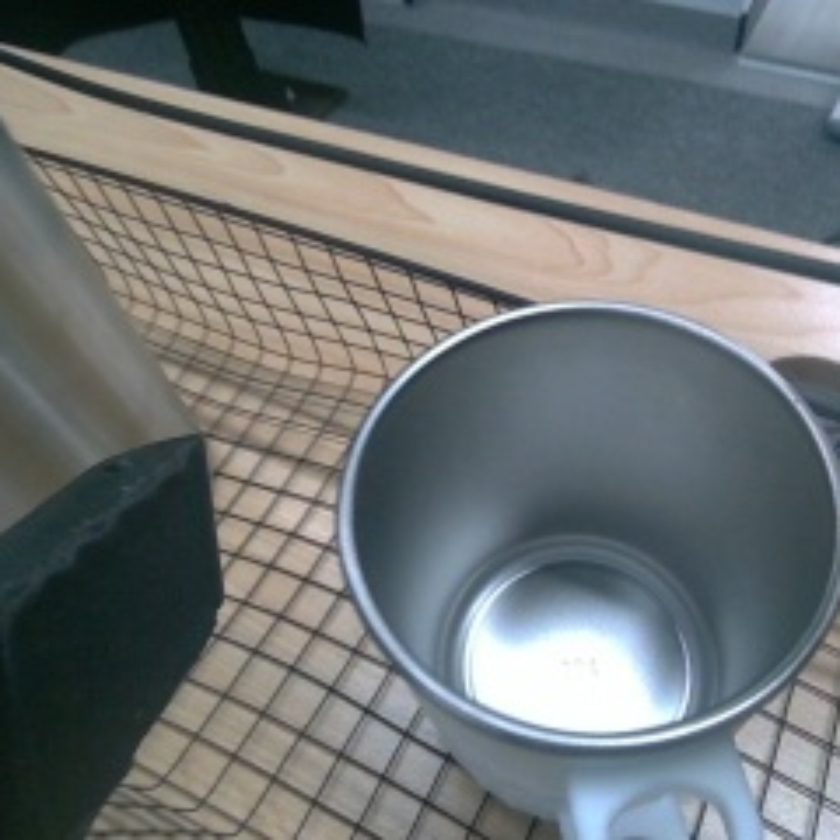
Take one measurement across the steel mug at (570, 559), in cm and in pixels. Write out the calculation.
Actual size ≈ 7.9 cm
Endpoints: (342, 483), (817, 643)
Size in pixels = √((817 − 342)² + (643 − 483)²) = 501 px
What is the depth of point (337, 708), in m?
0.210
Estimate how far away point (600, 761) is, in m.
0.108
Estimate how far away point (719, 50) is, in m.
1.566
